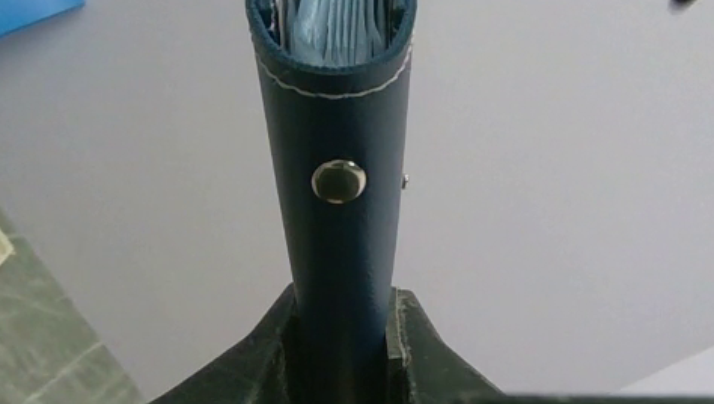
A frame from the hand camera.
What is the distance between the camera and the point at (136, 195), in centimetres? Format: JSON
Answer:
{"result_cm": 70.4}
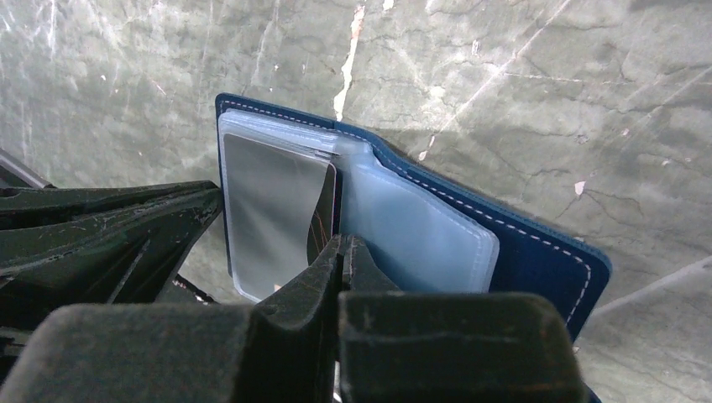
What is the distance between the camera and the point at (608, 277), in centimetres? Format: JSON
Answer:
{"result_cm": 11.2}
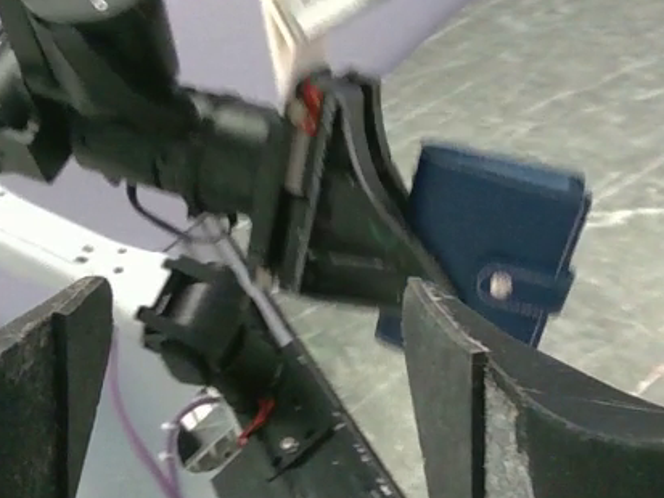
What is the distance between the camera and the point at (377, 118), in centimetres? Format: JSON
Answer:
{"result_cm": 32.5}
